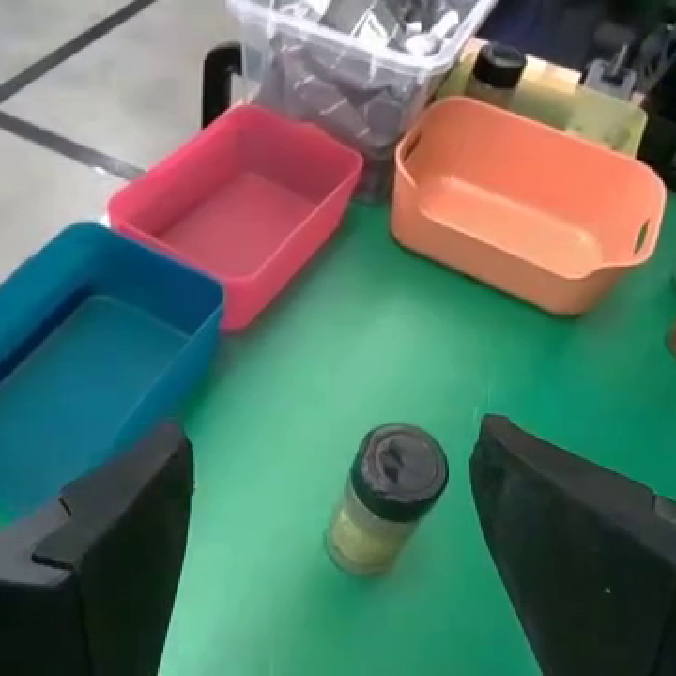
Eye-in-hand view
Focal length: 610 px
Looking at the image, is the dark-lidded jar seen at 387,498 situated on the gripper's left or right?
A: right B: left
A
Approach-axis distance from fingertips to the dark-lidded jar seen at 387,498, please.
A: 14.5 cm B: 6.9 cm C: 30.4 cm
A
